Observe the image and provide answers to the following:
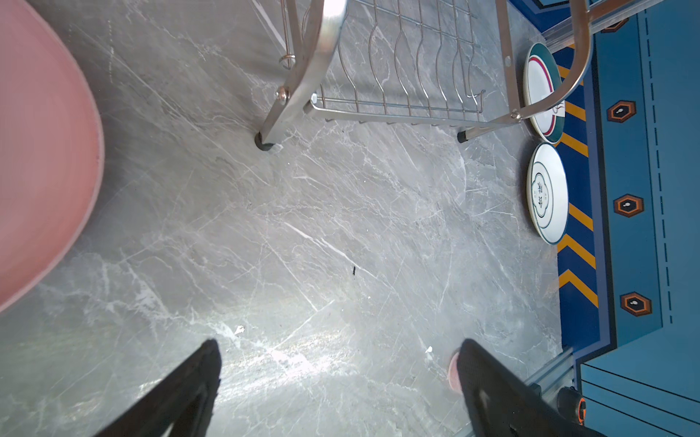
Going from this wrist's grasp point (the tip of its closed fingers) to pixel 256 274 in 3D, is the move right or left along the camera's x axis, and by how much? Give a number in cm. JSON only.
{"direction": "left", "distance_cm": 7.3}

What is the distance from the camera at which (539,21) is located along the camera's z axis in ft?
1.979

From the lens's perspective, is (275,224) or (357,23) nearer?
(275,224)

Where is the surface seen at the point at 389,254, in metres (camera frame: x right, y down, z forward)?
(0.058, 0.045, 0.295)

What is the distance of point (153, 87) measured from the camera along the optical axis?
7.08 inches

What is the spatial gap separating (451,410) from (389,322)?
17.7cm

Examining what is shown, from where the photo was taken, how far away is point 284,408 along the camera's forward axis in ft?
0.722

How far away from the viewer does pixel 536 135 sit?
0.546m

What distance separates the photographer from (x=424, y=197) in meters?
0.334

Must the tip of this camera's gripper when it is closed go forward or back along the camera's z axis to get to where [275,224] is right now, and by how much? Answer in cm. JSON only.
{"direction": "forward", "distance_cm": 12.9}

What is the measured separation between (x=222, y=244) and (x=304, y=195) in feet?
0.271

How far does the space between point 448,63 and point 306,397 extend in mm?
452

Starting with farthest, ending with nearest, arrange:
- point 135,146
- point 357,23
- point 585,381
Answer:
1. point 585,381
2. point 357,23
3. point 135,146

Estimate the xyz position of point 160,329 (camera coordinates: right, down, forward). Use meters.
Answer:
(-0.129, 0.077, 0.176)

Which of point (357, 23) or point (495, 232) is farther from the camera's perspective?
point (495, 232)

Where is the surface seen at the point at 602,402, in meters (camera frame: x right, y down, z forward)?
(0.593, 0.399, 0.558)

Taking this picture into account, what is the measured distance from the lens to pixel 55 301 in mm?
149

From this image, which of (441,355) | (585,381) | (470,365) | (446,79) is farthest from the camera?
(585,381)

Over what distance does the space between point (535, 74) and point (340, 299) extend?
63.6 cm

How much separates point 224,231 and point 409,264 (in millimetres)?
220

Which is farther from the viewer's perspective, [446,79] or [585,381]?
[585,381]

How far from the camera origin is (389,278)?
0.962 feet

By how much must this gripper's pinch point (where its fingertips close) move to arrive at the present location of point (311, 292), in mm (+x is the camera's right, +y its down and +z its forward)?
(-29, 20, 145)

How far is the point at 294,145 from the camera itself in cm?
23.6

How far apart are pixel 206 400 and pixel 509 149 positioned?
566mm

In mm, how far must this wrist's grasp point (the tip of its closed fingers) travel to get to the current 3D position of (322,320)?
158

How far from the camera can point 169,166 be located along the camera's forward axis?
18.3cm
